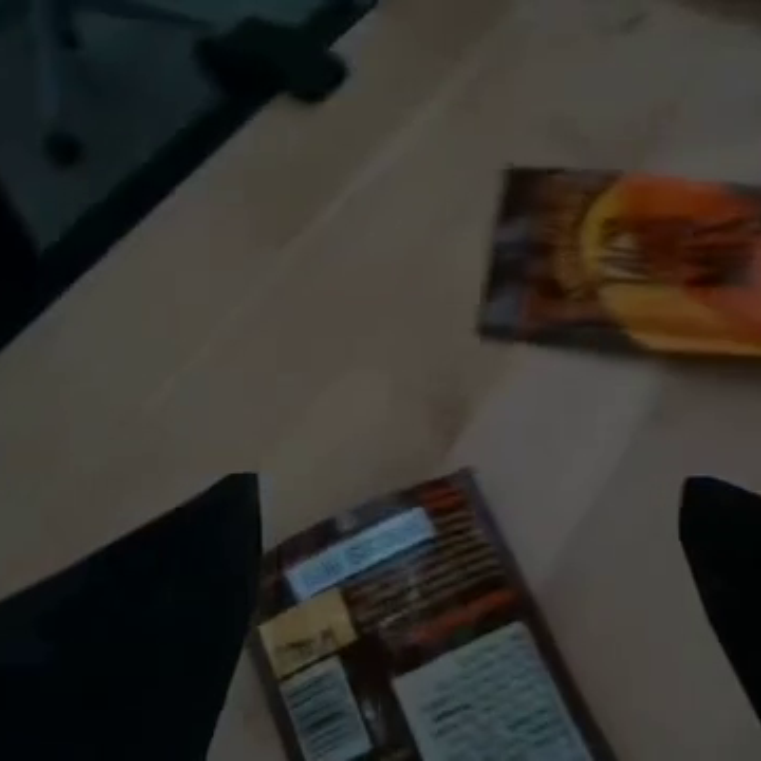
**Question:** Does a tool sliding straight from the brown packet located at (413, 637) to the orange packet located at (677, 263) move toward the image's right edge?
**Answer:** yes

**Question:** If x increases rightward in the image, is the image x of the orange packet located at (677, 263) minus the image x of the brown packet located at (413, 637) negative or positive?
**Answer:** positive

